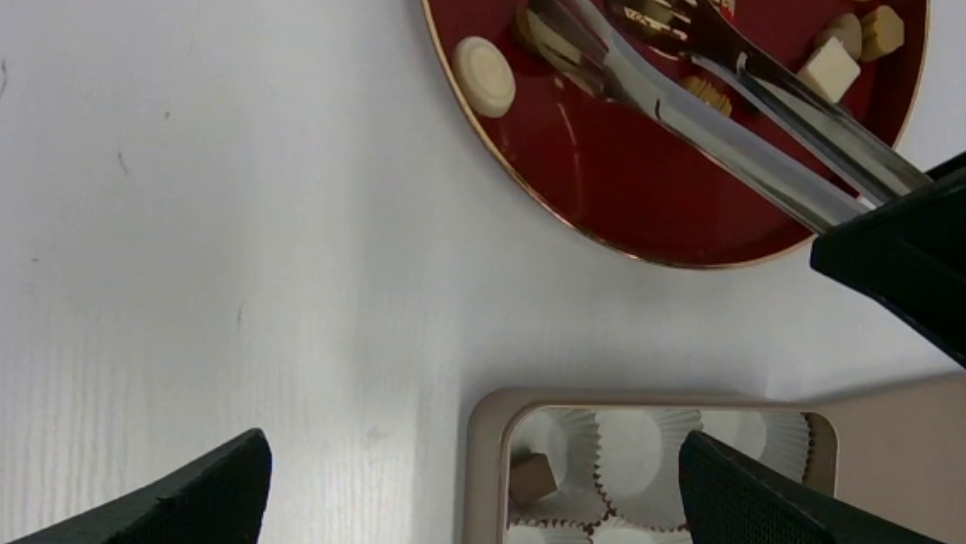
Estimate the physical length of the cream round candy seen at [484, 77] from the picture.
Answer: approximately 38 mm
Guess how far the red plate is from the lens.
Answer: approximately 353 mm
